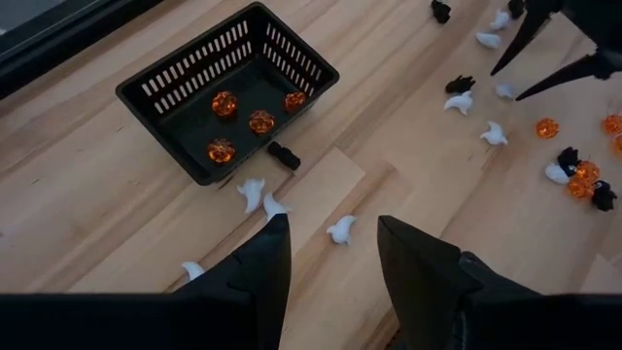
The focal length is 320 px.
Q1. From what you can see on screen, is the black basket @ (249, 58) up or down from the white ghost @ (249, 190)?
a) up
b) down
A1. a) up

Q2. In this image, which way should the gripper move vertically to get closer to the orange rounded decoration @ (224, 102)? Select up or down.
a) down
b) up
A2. b) up

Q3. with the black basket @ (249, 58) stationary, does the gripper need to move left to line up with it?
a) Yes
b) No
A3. a) Yes

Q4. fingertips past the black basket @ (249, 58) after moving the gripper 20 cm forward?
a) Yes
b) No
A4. b) No

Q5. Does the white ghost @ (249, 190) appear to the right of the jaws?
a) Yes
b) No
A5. b) No

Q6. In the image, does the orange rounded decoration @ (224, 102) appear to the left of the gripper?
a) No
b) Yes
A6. b) Yes

